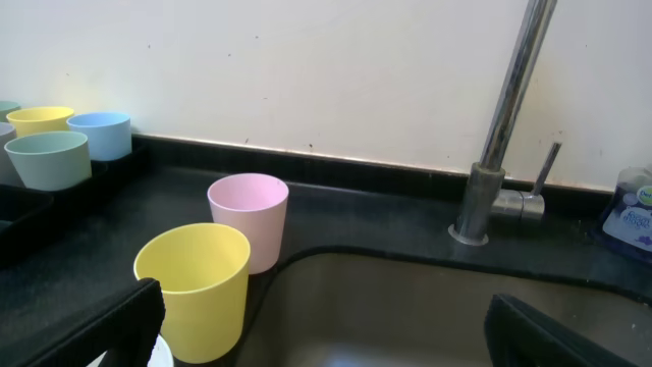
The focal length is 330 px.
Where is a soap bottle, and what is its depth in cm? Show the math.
Location: (623, 228)
Edge pixels: (623, 169), (623, 253)
Size in pixels = 253 - 169 = 84 px
Real size ≈ 10.9 cm
Depth = focal length * real size / size in pixels = 330 * 10.9 / 84 = 42.8 cm
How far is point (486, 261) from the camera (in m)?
0.383
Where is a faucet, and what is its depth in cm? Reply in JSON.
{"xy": [487, 200], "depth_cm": 38.4}
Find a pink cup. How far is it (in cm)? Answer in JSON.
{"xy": [248, 195], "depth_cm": 35.4}
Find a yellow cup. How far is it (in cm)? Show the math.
Location: (196, 258)
Edge pixels: (177, 227), (231, 346)
Size in pixels = sqrt((231 - 177)^2 + (346 - 227)^2) = 131 px
Real size ≈ 10.1 cm
Depth = focal length * real size / size in pixels = 330 * 10.1 / 131 = 25.4 cm
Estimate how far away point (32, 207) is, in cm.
37.6
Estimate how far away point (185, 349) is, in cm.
23.9
